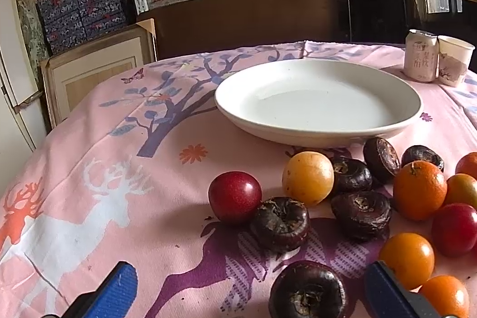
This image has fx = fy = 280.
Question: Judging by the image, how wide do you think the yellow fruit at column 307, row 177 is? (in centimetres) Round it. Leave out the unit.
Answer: 4

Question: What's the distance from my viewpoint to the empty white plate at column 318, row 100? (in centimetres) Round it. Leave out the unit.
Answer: 35

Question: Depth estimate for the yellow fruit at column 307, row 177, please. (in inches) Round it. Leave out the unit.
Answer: 8

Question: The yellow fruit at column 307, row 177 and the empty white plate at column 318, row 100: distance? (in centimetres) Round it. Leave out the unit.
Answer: 20

